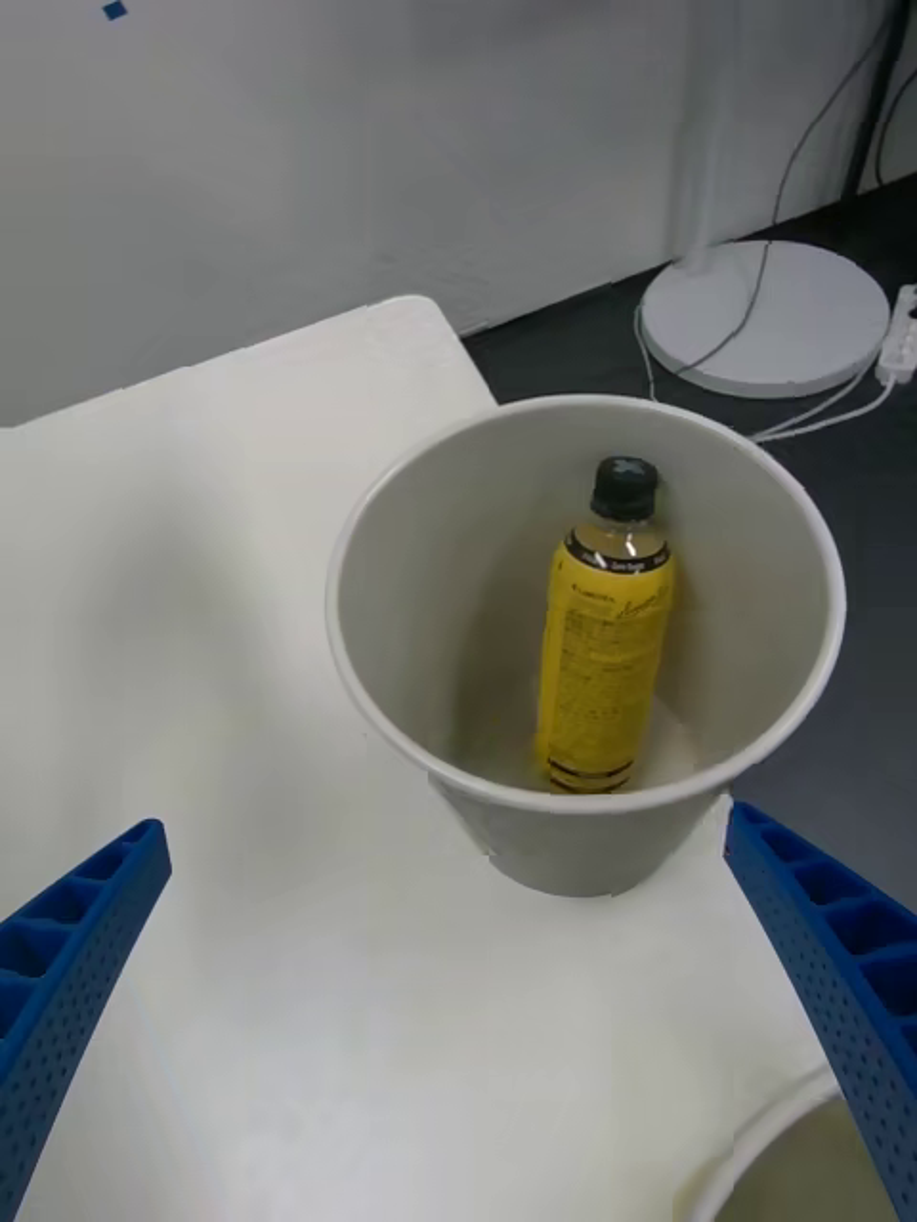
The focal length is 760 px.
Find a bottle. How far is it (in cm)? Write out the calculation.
Position in the image: (610, 596)
Endpoints: (547, 619), (663, 631)
Apparent size = √((663 - 547)² + (631 - 619)²) = 117 px
Physical size ≈ 6.1 cm
Distance = focal length · physical size / apparent size = 760 · 6.1 / 117 = 39.6 cm
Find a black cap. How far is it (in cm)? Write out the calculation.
Position in the image: (621, 489)
Endpoints: (619, 520), (631, 456)
Apparent size = √((631 - 619)² + (520 - 456)²) = 65 px
Physical size ≈ 3.2 cm
Distance = focal length · physical size / apparent size = 760 · 3.2 / 65 = 37.4 cm
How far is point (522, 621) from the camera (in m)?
0.482
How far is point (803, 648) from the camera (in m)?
0.298
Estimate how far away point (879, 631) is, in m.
1.297
